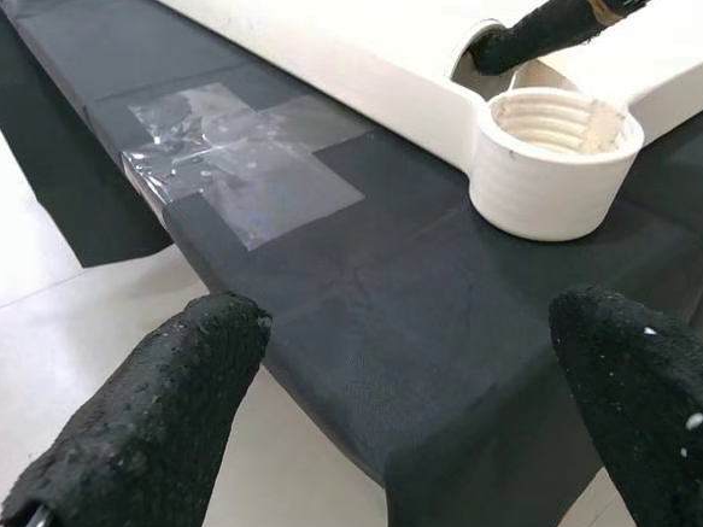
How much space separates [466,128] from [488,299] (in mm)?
91

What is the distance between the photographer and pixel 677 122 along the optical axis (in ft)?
0.886

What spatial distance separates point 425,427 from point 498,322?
5.1cm

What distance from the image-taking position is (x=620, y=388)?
0.077 meters

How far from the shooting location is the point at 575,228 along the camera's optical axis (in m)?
0.204

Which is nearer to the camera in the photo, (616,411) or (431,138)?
(616,411)

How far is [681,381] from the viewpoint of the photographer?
0.209 ft

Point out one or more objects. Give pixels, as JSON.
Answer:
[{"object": "empty corner socket", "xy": [557, 147]}]

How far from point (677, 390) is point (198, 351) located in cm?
6.7

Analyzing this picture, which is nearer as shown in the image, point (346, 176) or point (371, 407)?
point (371, 407)

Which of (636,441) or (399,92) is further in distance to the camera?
(399,92)

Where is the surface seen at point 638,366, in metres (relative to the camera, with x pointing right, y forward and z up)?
(0.043, 0.072, -0.015)

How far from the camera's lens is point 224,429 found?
8.5 centimetres

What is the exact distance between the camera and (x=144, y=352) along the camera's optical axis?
0.238 feet

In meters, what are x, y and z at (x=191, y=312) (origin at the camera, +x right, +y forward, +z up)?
(-0.027, 0.084, -0.008)

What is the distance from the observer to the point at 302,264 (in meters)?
0.199

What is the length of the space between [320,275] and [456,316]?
0.055m

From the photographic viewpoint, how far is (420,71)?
24.7 centimetres
